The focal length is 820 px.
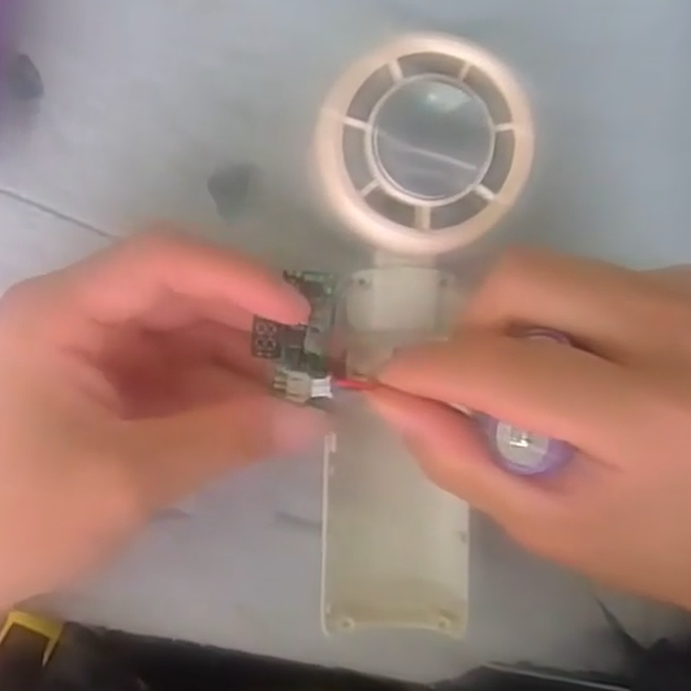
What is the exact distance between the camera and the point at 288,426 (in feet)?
0.71

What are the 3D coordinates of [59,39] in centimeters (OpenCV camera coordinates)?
(-8.9, -9.5, 24.6)

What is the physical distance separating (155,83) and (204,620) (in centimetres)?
17.2

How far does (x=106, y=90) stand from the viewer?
252 mm

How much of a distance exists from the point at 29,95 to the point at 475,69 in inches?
5.39

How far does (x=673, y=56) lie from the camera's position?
0.28 metres

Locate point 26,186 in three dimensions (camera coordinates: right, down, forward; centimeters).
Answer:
(-10.1, -5.0, 24.8)

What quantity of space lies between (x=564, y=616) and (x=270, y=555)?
101 mm

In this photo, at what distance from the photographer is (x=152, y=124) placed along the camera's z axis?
0.841 ft

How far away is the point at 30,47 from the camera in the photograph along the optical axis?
24.7 cm

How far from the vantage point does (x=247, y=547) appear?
0.26m

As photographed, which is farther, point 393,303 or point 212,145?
point 212,145

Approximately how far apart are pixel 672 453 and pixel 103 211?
177mm

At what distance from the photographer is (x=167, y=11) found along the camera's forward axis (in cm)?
25.3

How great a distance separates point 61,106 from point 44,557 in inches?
5.47

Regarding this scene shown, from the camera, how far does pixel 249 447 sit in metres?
0.21

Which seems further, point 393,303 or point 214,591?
point 214,591

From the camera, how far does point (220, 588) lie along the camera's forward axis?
26.0 centimetres

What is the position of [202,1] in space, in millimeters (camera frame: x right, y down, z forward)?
(-46, -108, 254)

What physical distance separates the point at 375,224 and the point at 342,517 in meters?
0.09
